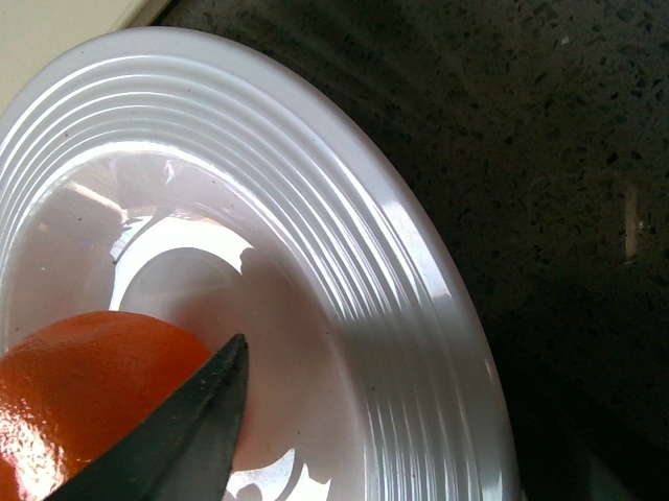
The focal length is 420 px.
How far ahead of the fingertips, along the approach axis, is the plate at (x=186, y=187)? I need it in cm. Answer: approx. 3.9 cm
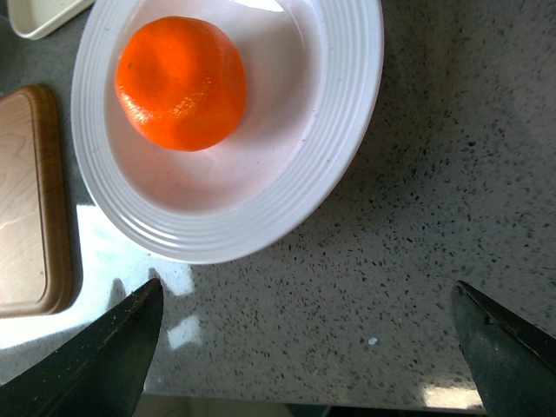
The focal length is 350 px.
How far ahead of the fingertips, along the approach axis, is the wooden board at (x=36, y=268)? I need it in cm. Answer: approx. 16.7 cm
